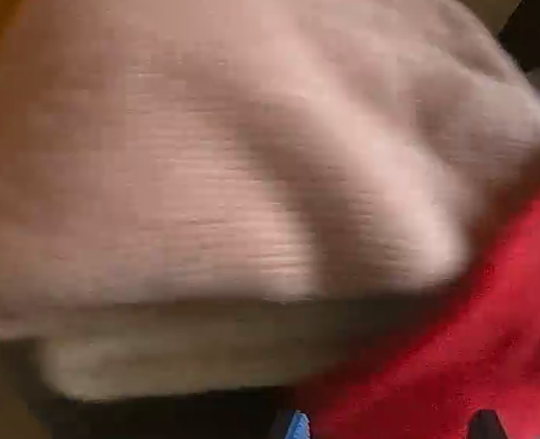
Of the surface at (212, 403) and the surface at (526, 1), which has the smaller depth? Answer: The surface at (212, 403)
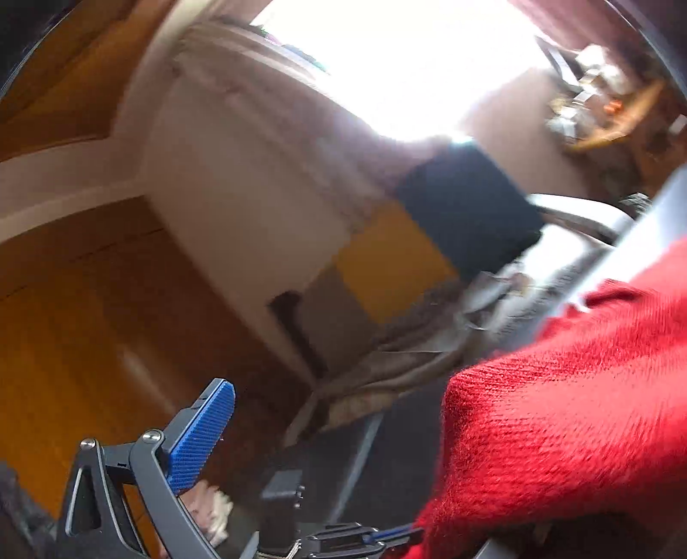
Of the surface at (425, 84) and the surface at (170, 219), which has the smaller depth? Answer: The surface at (425, 84)
